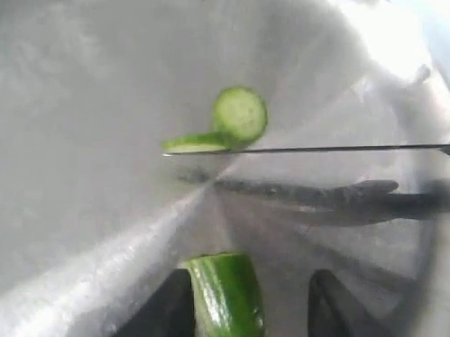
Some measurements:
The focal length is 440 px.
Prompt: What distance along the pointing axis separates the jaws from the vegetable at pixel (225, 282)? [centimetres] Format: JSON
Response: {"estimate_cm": 3.5}

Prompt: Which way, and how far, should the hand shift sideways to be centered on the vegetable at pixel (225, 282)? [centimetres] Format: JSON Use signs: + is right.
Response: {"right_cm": -0.9}

